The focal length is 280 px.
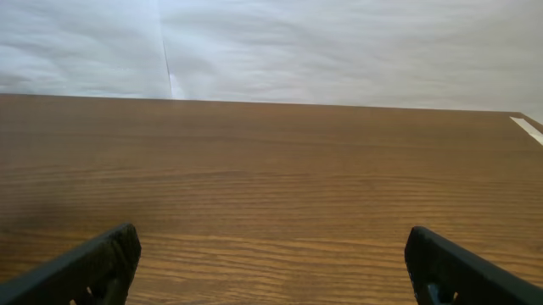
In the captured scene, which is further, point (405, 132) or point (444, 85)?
point (444, 85)

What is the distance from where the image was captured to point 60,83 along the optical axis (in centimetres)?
62.4

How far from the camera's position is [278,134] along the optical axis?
51.3 cm

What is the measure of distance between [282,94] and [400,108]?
26.9 centimetres

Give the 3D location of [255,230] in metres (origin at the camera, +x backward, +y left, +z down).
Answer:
(-0.318, 0.016, 0.086)

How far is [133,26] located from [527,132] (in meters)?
0.815

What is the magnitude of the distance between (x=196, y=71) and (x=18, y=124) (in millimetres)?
346

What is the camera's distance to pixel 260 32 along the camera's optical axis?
55.3cm

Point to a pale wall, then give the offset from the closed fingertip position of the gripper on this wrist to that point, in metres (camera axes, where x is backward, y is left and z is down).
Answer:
[339,42], offset (-0.460, -0.140, -0.259)

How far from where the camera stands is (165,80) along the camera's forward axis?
2.015ft

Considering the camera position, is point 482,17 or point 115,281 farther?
point 482,17

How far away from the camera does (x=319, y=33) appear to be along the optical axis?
550mm

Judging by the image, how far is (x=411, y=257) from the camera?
3.72 inches

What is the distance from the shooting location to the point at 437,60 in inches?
22.58

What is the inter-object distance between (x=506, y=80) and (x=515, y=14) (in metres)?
0.135

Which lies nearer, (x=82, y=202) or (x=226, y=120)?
(x=82, y=202)

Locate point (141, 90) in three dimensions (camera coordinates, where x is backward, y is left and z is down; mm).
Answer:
(-628, 292, -148)

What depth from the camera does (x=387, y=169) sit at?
431mm
